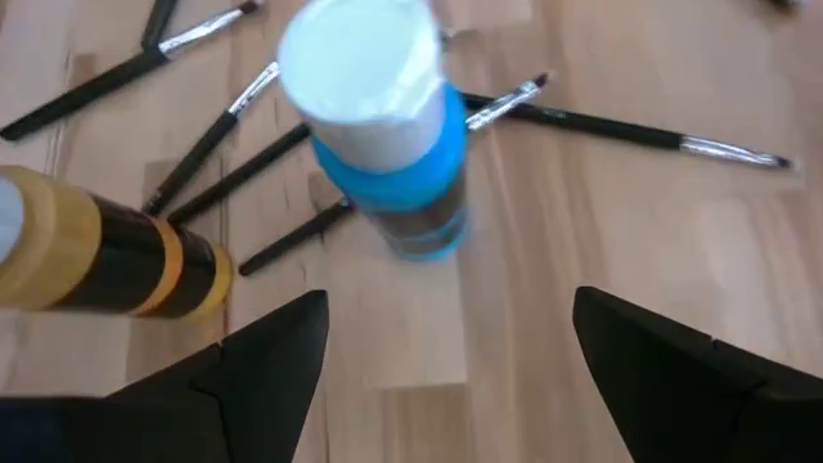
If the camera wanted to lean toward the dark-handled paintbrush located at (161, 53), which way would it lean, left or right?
left
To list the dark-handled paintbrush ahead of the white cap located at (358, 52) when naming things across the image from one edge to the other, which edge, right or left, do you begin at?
left
